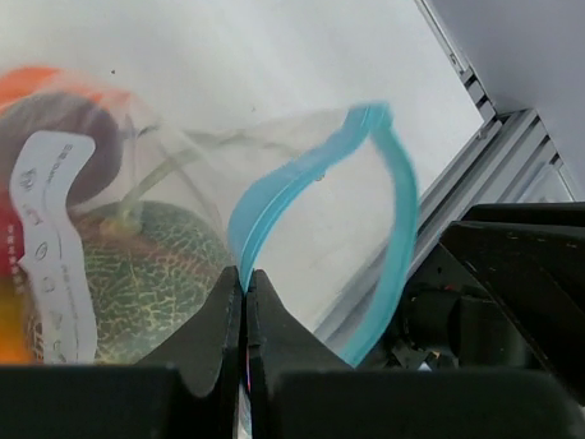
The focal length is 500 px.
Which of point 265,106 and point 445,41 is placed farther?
point 445,41

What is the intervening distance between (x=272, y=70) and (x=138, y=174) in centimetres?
16.1

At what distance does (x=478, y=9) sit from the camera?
23.45 inches

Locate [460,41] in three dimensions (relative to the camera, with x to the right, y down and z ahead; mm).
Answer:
(207, -221, 629)

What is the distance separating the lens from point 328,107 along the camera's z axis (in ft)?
1.581

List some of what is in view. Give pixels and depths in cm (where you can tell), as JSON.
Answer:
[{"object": "orange", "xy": [23, 86], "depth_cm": 33.7}, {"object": "light blue zipper", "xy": [291, 179]}, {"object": "purple fruit", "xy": [106, 162], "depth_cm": 35.2}]

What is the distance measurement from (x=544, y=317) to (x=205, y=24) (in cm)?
34.3

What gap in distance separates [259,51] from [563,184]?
18.29 inches

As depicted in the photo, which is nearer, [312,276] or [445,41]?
[312,276]

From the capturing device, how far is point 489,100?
2.144 ft

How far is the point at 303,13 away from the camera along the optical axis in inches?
18.43

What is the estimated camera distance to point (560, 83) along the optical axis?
0.601 metres

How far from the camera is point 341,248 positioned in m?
0.488

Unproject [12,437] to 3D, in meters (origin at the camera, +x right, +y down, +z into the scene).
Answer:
(-0.018, 0.014, 0.030)

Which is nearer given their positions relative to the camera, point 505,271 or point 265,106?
point 505,271

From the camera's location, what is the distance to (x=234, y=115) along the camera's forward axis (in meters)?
0.430

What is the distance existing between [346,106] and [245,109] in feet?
0.367

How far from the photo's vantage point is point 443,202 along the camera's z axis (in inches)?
22.41
